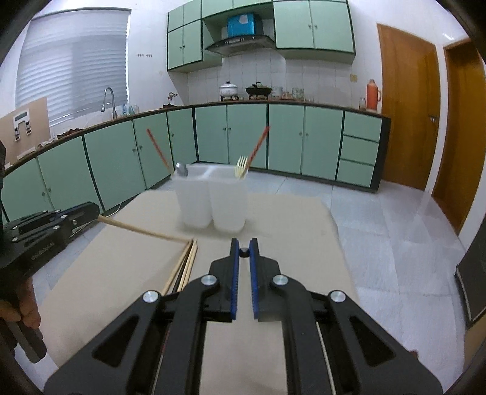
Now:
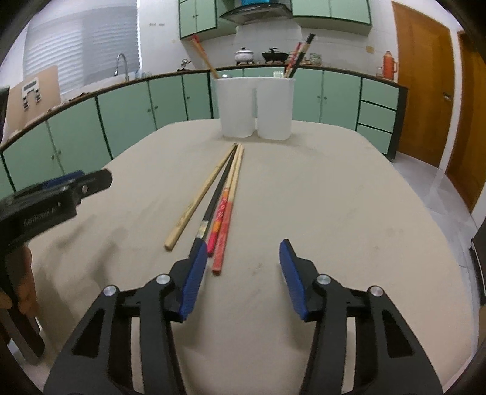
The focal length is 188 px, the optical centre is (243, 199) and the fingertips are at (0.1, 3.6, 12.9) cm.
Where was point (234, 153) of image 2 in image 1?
[190, 251]
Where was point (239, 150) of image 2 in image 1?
[193, 250]
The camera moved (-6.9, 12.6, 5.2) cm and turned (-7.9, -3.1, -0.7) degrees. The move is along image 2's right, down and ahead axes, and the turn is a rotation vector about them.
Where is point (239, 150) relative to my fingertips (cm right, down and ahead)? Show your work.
Same point in image 1: (193, 250)
Lens distortion: small
With the camera's turn undone = (193, 250) rotated by (7.9, 3.1, 0.7) degrees = (204, 222)
Parallax in y = 222 - 150 = 72 px
Pixels from centre = 222 - 199 = 23 px
Depth = (focal length * move down - pixels from centre * move ahead) / parallax = (188 * 12.6 - 23 * 5.2) / 72 = (2368.8 - 119.6) / 72 = 2249.2 / 72 = 31.2 cm
Right of the camera ~ -0.7 cm
Down from the camera ~ -8.3 cm
From the fingertips = (right, down, depth) - fingertips = (-0.7, -8.3, 31.2) - (0.1, 3.6, 12.9) = (-0.8, -11.9, 18.3) cm
Between the fingers? no
